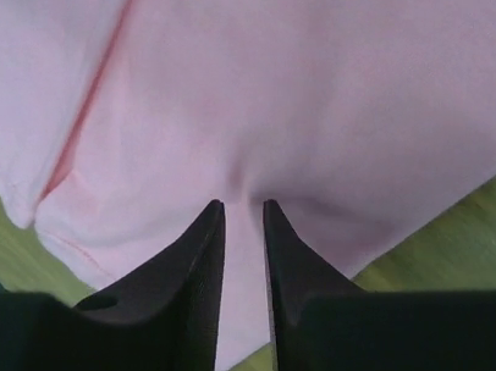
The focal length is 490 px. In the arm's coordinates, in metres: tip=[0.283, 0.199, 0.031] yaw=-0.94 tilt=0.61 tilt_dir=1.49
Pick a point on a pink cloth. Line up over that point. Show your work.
Pink cloth: pixel (139, 36)
Where the gripper would land: (260, 193)
Gap right in the picture ≈ -0.043 m
Gap up in the picture ≈ 0.046 m
Picture right, in the arm's axes = (cos(yaw), sin(yaw)) = (cos(-0.94), sin(-0.94)) = (0.590, -0.808)
Picture up, in the arm's axes = (-sin(yaw), cos(yaw)) = (0.808, 0.590)
Move = gap right × picture right + gap up × picture up = -0.043 × (0.590, -0.808) + 0.046 × (0.808, 0.590) = (0.012, 0.062) m
Target = tip + move = (0.283, 0.199) + (0.012, 0.062) = (0.295, 0.261) m
Distance to move = √(0.012² + 0.062²) = 0.063 m
Already lined up (within 0.02 m)? 0.063 ≥ 0.02, so no
